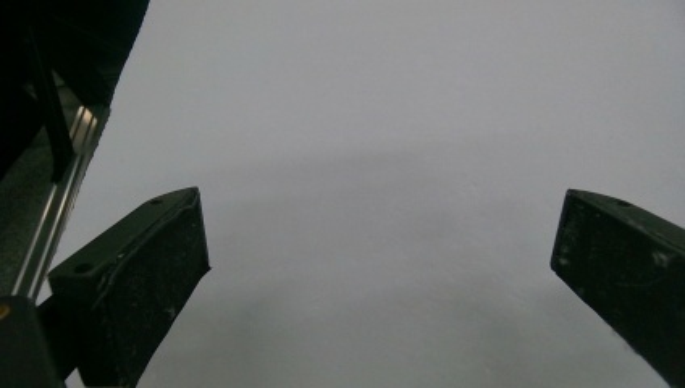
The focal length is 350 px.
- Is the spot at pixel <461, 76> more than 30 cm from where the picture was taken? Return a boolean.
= False
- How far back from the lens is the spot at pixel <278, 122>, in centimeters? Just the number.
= 17.6
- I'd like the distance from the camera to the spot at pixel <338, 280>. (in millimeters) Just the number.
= 129
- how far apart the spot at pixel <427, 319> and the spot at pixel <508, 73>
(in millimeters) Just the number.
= 137
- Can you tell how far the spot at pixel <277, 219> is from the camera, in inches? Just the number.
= 5.7
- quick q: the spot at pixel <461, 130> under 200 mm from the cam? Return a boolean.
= True
